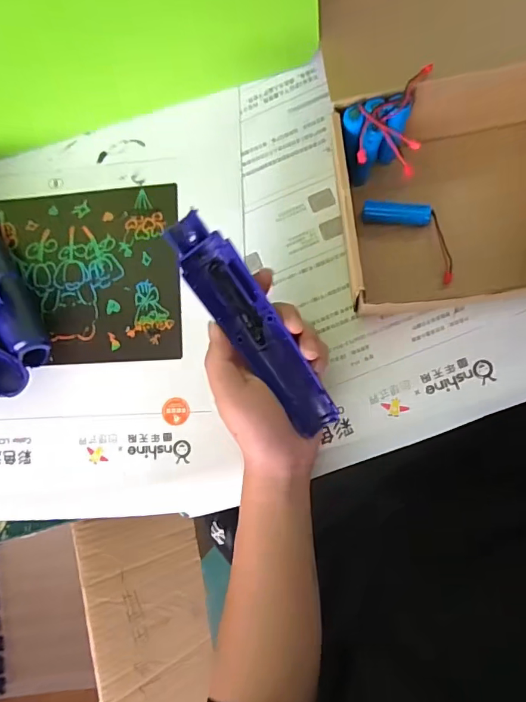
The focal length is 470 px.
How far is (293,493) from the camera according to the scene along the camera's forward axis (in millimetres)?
322

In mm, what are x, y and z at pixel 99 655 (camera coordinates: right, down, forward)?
(-184, 346, 492)

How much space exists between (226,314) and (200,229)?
0.056 metres

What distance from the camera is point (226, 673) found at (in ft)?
1.001

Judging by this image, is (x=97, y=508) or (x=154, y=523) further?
(x=154, y=523)

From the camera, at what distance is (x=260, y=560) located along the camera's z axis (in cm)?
31.5

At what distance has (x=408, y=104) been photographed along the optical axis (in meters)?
0.339

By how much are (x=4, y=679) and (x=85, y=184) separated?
0.895 meters

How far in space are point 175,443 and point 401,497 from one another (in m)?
0.199

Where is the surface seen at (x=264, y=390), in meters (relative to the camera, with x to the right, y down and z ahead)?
(0.002, 0.030, 0.319)

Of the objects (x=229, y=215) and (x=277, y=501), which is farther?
(x=229, y=215)

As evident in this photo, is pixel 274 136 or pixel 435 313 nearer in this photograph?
pixel 435 313

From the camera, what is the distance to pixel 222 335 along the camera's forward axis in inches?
12.72

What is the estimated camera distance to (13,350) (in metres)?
0.376

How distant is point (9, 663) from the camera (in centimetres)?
81.8

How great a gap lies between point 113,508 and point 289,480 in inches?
6.06

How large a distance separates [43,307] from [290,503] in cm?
26.6

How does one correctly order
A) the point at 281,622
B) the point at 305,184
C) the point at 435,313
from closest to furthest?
the point at 281,622
the point at 435,313
the point at 305,184

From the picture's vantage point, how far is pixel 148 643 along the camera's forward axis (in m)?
0.541

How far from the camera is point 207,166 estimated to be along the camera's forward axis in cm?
41.2

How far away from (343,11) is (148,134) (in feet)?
0.584

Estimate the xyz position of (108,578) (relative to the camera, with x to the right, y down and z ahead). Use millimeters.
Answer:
(-179, 269, 522)

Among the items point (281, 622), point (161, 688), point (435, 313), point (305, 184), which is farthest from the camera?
point (161, 688)
